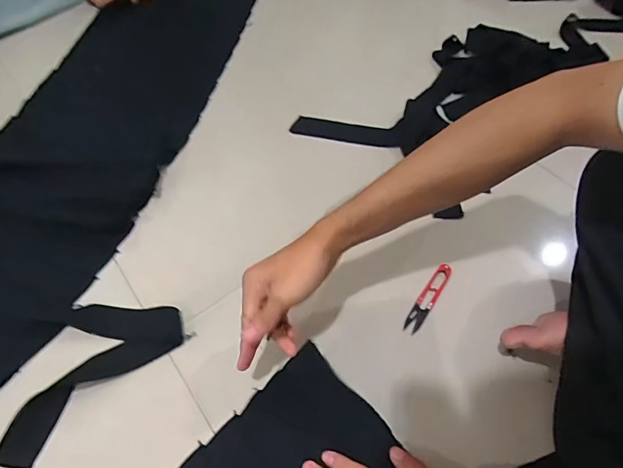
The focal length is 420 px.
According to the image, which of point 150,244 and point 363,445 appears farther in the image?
point 150,244

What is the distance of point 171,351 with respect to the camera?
523mm

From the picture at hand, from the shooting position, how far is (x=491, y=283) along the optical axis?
1.765 feet

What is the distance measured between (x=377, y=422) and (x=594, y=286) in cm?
26.5

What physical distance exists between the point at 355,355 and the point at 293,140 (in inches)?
15.16

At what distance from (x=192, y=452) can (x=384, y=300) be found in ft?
0.941

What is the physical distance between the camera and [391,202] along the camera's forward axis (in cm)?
40.0

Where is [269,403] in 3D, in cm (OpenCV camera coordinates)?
(-4.7, 19.6, 47.7)

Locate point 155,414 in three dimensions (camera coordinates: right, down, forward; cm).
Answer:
(-18.0, 21.1, 48.5)

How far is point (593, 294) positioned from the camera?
0.405 m

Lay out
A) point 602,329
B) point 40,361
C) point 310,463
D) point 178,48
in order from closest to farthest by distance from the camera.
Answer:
point 602,329, point 310,463, point 40,361, point 178,48

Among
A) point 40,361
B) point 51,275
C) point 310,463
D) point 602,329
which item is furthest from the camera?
point 51,275

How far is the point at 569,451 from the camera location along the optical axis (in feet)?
1.343

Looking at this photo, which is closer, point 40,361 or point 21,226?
point 40,361

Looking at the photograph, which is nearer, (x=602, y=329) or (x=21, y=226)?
(x=602, y=329)

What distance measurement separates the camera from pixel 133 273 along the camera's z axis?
0.598 m

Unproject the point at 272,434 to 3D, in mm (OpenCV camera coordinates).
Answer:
(-42, 224, 461)

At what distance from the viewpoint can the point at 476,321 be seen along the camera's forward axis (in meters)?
0.515

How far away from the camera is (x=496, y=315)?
0.516 metres

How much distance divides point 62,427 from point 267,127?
526mm

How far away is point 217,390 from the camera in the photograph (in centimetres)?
49.2

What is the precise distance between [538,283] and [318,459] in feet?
1.146

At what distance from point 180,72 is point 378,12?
521mm
